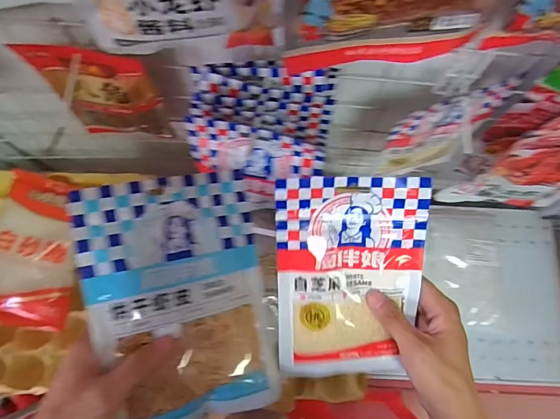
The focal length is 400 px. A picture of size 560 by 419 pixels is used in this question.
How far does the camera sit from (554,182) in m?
0.504

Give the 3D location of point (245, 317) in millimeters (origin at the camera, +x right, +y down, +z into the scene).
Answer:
(-32, 99, 370)

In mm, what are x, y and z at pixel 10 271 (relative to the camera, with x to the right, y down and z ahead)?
(-341, 79, 511)

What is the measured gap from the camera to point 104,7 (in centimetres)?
30.0

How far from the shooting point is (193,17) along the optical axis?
0.308 metres

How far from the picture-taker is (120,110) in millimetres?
463

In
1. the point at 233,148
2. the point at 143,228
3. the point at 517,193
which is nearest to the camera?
the point at 143,228

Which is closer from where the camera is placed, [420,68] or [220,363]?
[220,363]

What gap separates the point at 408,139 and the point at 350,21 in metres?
0.234

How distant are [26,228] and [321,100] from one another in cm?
44.0

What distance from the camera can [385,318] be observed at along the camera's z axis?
1.166ft

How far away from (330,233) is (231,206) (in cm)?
10.0

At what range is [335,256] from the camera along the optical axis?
35.5 cm

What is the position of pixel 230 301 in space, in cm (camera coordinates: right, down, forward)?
(-4.4, 8.2, 36.2)

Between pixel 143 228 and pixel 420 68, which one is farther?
pixel 420 68

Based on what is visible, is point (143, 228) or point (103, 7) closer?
point (103, 7)

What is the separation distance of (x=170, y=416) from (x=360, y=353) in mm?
178

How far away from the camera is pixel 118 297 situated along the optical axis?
32.7cm

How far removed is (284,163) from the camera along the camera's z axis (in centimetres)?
37.7

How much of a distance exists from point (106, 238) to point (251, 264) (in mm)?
129

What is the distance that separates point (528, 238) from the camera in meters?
0.667

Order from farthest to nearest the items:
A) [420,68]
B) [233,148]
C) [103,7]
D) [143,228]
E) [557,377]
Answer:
[557,377] → [420,68] → [233,148] → [143,228] → [103,7]

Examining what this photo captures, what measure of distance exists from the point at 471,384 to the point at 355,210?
0.176m
